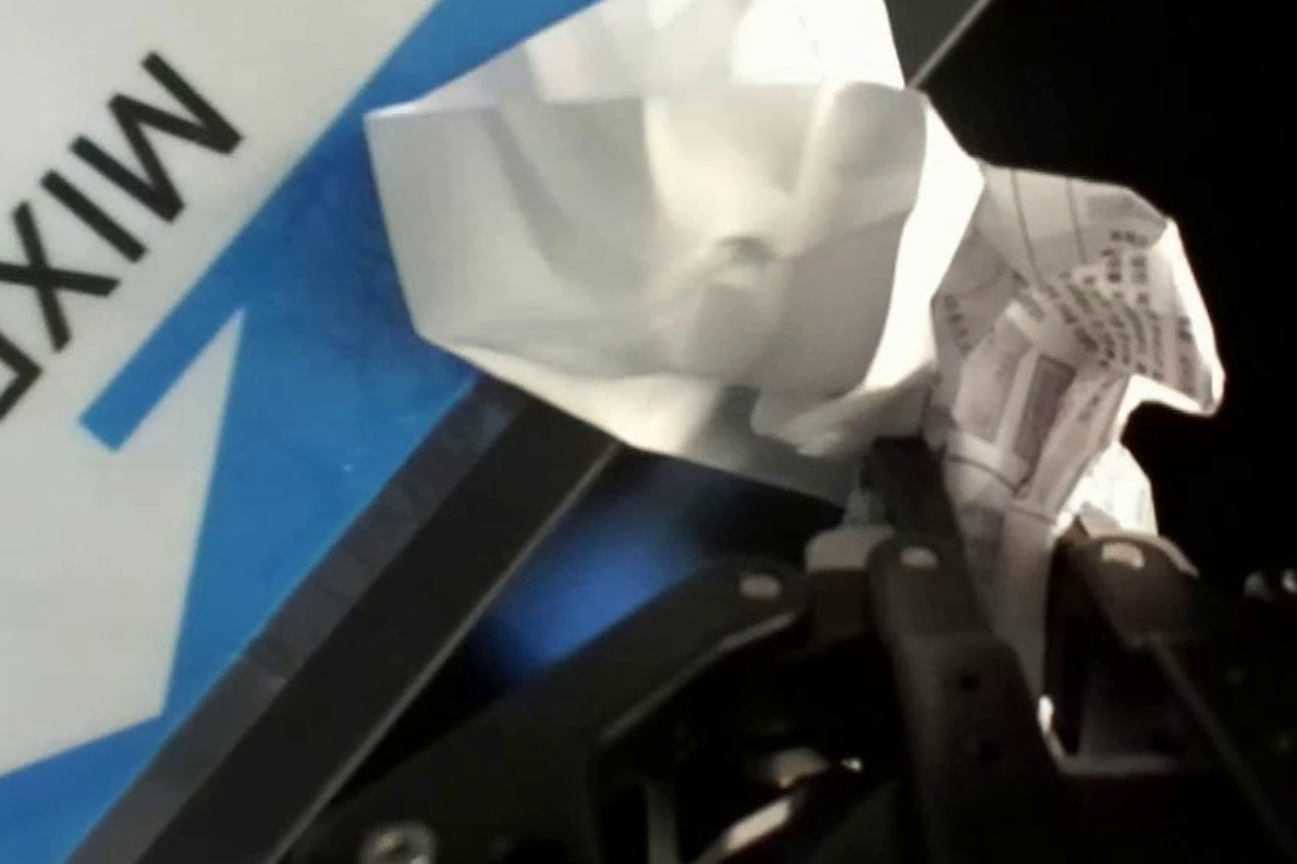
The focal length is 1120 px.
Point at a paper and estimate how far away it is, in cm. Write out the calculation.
Location: (717, 248)
Edge pixels: (543, 33), (1058, 532)
Size in pixels = sqrt((1058 - 543)**2 + (532 - 33)**2) = 717 px
Actual size ~ 9.1 cm
Depth = focal length * actual size / size in pixels = 1120 * 9.1 / 717 = 14.2 cm
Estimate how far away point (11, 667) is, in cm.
15.8
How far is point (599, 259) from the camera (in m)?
0.148
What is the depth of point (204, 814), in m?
0.159
